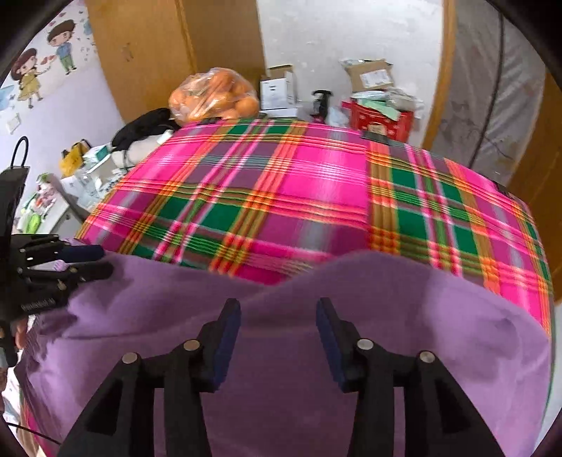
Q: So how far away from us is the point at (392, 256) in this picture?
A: Measured from the camera, the point at (392, 256) is 15.5 cm away.
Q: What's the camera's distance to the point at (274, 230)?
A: The point at (274, 230) sits 20.3 cm from the camera.
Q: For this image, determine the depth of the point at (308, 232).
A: Measured from the camera, the point at (308, 232) is 19.8 cm away.
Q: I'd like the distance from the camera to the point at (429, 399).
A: The camera is separated from the point at (429, 399) by 4.3 cm.
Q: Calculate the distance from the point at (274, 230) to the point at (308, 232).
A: The distance separating the point at (274, 230) and the point at (308, 232) is roughly 3.2 cm.
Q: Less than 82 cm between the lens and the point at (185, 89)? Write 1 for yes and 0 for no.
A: 1
